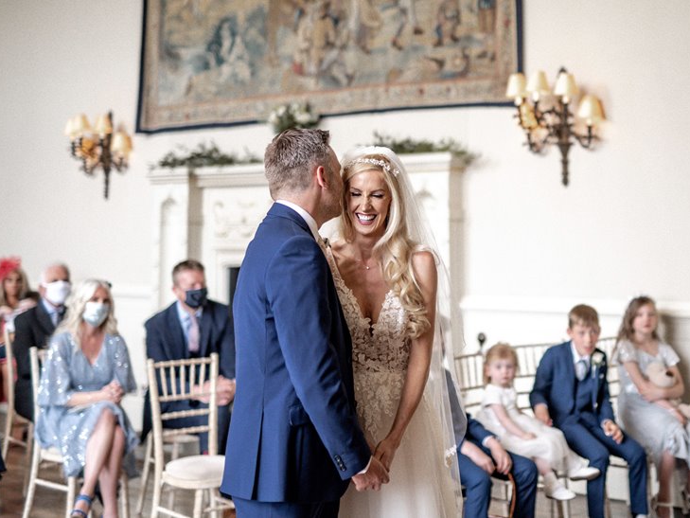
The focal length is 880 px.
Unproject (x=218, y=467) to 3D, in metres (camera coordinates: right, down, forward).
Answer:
(-0.65, 1.07, 4.51)

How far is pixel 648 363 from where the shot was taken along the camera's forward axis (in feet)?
18.9

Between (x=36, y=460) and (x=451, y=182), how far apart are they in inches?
138

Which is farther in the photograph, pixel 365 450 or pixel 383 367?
pixel 383 367

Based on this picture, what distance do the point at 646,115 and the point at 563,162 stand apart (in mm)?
651

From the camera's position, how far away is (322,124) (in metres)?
7.60

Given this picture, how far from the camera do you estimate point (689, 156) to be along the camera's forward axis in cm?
601

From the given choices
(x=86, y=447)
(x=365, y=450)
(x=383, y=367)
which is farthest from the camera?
(x=86, y=447)

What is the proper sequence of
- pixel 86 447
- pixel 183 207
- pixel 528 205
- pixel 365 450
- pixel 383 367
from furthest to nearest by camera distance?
pixel 183 207 > pixel 528 205 > pixel 86 447 > pixel 383 367 > pixel 365 450

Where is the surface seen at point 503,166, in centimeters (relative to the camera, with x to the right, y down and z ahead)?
(120, -71, 669)

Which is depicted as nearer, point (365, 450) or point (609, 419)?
point (365, 450)

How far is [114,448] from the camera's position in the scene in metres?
4.99

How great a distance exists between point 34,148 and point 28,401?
429 centimetres

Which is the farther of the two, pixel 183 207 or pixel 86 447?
pixel 183 207

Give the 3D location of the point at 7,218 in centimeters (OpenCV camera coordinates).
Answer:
(-379, -46, 987)

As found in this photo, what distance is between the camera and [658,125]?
612 centimetres

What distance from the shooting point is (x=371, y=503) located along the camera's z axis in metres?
2.91

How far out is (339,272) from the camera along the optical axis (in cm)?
294

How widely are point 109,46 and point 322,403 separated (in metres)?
7.51

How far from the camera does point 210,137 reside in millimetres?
8217

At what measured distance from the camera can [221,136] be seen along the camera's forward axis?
815 centimetres

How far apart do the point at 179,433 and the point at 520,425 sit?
2.18m

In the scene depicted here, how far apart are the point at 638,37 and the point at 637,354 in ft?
7.36
